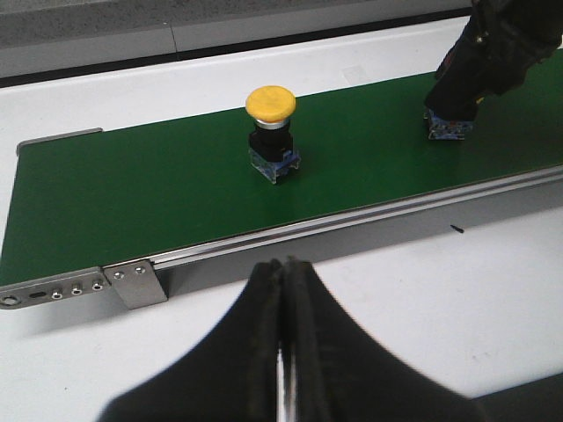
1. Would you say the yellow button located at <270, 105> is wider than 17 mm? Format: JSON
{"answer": true}
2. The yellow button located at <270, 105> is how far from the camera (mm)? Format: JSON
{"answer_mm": 305}
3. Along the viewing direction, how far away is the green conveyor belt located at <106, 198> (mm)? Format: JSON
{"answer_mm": 361}
